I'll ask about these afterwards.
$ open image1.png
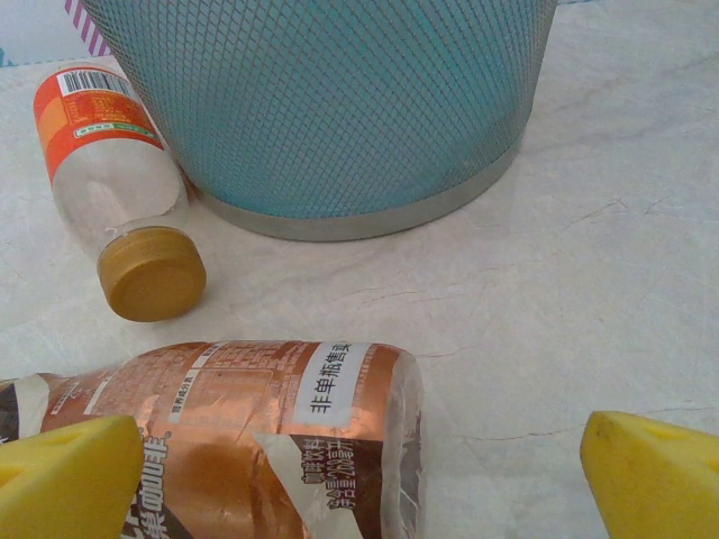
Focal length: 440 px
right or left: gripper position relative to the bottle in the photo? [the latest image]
right
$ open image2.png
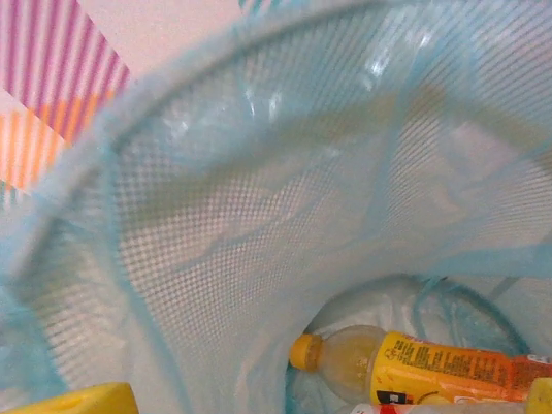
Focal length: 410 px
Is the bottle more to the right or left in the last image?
right
